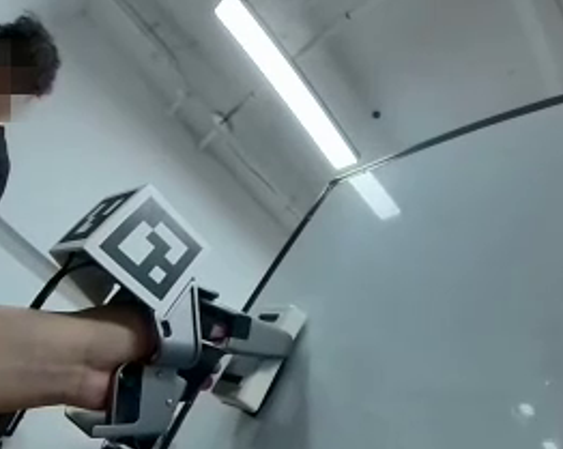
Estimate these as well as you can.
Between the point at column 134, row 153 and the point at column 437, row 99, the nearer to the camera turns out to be the point at column 437, row 99.
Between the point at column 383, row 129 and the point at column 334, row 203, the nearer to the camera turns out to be the point at column 334, row 203.
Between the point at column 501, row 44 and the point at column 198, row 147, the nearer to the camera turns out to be the point at column 501, row 44.
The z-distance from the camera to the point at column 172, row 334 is 21 cm.
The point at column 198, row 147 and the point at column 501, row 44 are 245 cm apart.
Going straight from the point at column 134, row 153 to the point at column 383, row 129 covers 197 cm.
